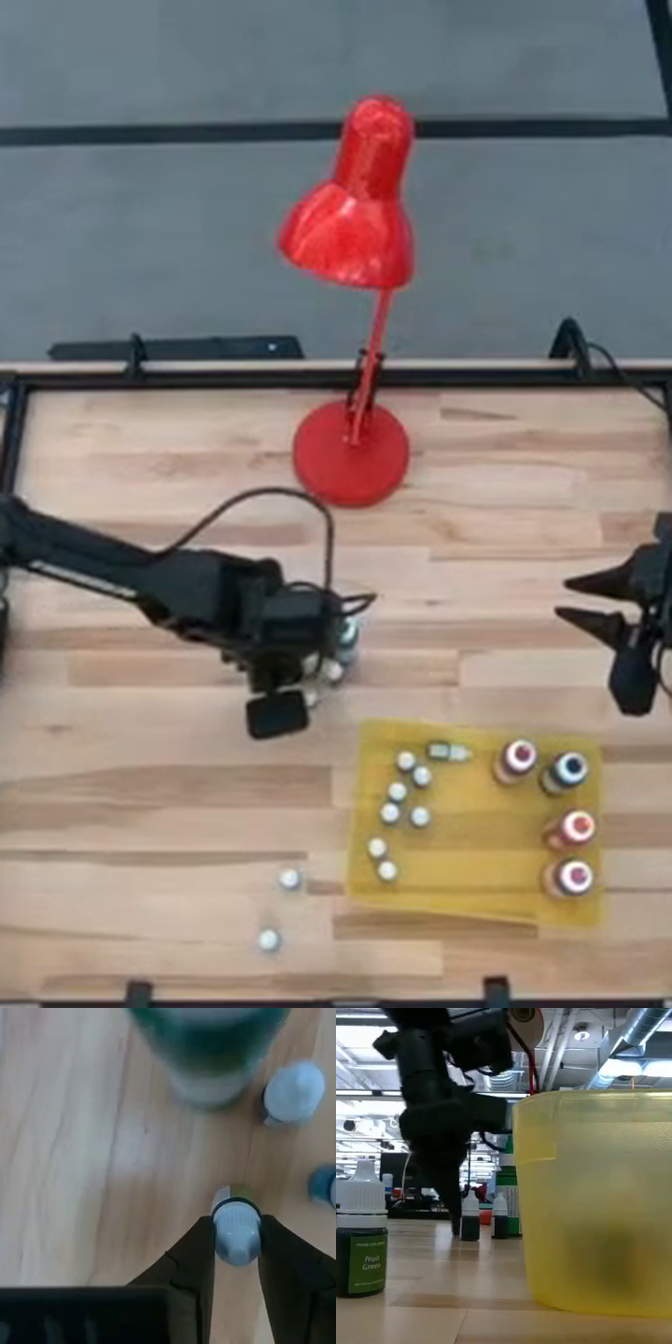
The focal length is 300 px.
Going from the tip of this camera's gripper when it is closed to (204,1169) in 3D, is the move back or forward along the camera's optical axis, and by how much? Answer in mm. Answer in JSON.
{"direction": "forward", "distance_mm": 20}

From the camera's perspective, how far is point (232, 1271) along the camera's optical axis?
0.422 feet

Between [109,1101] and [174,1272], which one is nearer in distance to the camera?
[174,1272]

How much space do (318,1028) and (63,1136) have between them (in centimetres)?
11.5

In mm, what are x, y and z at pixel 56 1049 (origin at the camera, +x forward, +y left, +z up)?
(133, 45, 52)

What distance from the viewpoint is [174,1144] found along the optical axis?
128mm

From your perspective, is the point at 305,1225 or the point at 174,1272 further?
the point at 305,1225

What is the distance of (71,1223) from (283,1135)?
0.098 m

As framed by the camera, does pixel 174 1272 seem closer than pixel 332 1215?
Yes

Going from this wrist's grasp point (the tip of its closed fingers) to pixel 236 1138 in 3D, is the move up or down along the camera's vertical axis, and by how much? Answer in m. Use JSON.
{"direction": "up", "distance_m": 0.036}

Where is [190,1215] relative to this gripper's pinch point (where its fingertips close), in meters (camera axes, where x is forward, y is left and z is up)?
(0.023, 0.016, 0.003)

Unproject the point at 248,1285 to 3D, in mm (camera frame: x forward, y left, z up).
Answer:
(128, -35, -48)

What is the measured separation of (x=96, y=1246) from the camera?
137 millimetres

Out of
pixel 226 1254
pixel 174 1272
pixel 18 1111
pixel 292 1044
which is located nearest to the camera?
pixel 174 1272

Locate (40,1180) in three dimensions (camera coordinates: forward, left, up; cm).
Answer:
(13.8, 5.4, -0.2)

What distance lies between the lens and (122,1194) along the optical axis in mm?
133

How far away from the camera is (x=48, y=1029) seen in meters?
0.133

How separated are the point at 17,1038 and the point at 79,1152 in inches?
2.10

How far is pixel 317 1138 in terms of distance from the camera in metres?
0.118

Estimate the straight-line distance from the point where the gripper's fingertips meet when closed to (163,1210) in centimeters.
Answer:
3.7

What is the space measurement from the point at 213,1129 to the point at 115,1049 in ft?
0.171

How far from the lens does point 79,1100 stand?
0.436 ft

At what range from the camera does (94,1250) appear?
13.7 centimetres

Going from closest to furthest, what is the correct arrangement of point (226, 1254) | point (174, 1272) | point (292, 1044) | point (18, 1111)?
1. point (174, 1272)
2. point (226, 1254)
3. point (292, 1044)
4. point (18, 1111)

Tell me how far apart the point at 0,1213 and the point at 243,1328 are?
0.389ft

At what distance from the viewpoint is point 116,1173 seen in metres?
0.133

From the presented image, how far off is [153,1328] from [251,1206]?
72 millimetres
